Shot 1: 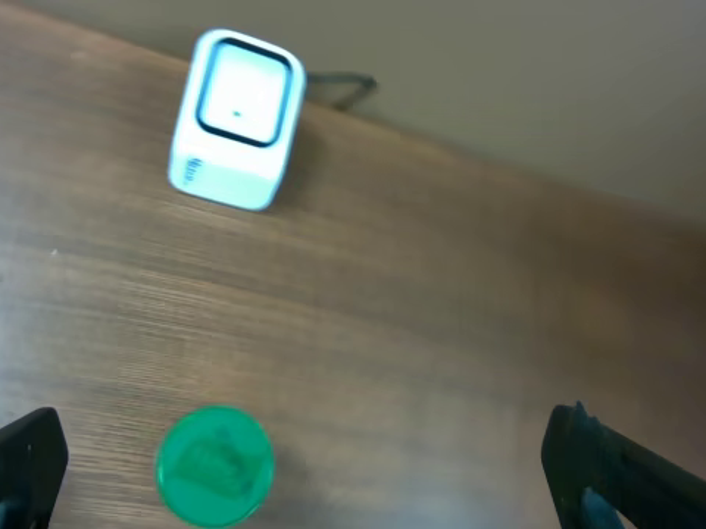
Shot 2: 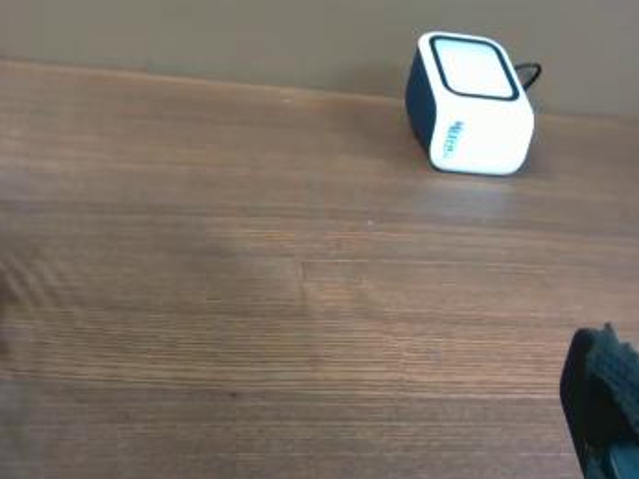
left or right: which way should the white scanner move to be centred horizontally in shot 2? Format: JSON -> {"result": "left"}
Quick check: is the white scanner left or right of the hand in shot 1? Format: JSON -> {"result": "left"}
